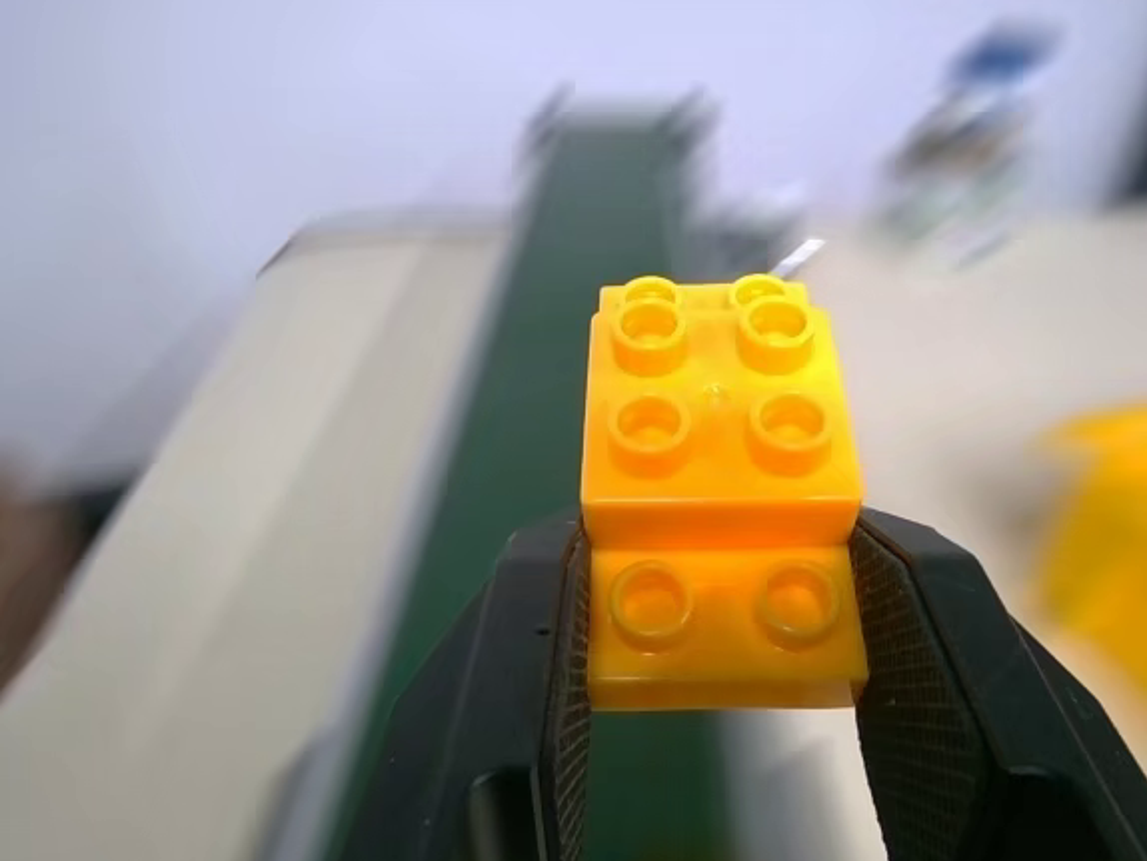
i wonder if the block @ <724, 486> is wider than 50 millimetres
no
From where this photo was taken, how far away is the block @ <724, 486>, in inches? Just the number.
4
